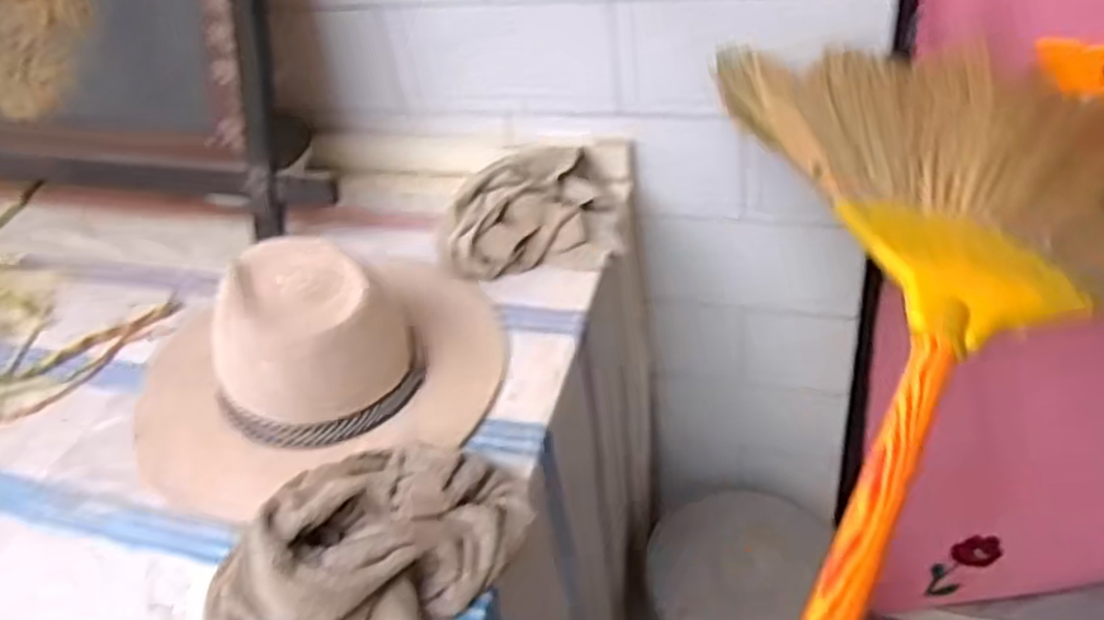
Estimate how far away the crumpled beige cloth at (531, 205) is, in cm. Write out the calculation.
Opposite edges: (446, 217), (624, 217)
Real size ≈ 19.6 cm
Size in the image = 624 - 446 = 178 px
Focal length ≈ 820 px
Distance from the camera = focal length · real size / size in the image = 820 · 19.6 / 178 = 90.3 cm
